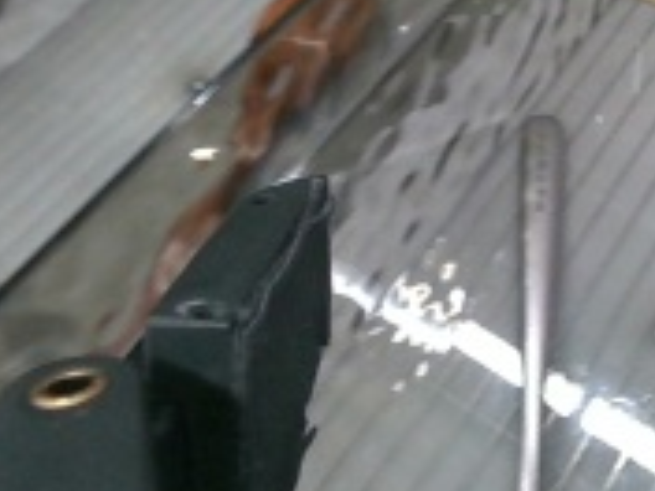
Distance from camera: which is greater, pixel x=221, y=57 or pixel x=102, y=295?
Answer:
Pixel x=221, y=57
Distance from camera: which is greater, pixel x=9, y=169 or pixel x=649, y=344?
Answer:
Pixel x=9, y=169
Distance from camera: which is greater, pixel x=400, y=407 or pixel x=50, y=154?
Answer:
Pixel x=50, y=154
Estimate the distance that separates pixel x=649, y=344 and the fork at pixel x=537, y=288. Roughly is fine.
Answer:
34 millimetres
